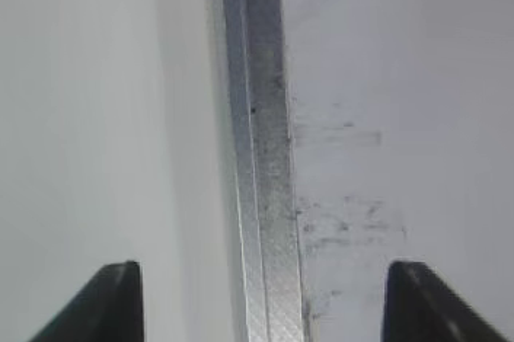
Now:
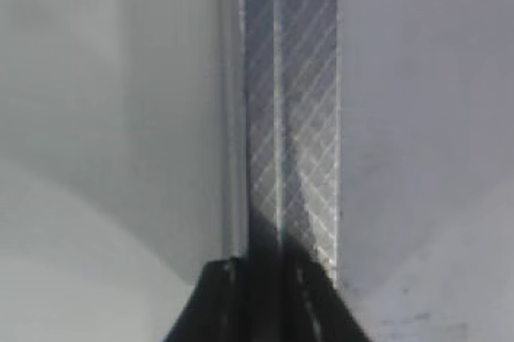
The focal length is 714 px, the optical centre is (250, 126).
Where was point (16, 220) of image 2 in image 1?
[76, 57]
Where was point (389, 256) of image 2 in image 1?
[328, 94]
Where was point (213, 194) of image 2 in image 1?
[205, 46]
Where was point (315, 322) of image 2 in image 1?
on the gripper
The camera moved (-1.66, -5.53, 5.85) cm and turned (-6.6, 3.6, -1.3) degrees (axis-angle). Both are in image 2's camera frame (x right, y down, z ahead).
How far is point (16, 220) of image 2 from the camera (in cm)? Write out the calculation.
Match in image 1: (76, 57)
Lens distortion: small
With the camera's turn undone = (76, 57) rotated by (6.6, -3.6, 1.3) degrees = (27, -34)
Shift in y = -34 - 220 = -254 px
Pixels from centre = -34 - 126 = -160 px
Depth = (focal length * move down - pixels from centre * move ahead) / shift = (714 * (-5.53) - (-160) * 5.85) / (-254) = (-3948.42 - (-936)) / (-254) = -3012.42 / (-254) = 11.9 cm
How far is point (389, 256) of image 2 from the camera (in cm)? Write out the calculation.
Match in image 1: (328, 94)
Lens distortion: small
With the camera's turn undone = (328, 94) rotated by (6.6, -3.6, 1.3) degrees = (285, 12)
Shift in y = 12 - 256 = -244 px
Pixels from centre = 12 - 126 = -114 px
Depth = (focal length * move down - pixels from centre * move ahead) / shift = (714 * (-5.53) - (-114) * 5.85) / (-244) = (-3948.42 - (-666.9)) / (-244) = -3281.52 / (-244) = 13.4 cm
